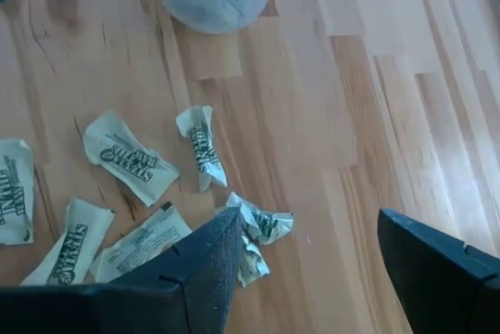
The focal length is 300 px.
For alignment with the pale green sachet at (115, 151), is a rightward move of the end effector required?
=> No
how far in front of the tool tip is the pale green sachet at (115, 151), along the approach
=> Around 0.083 m
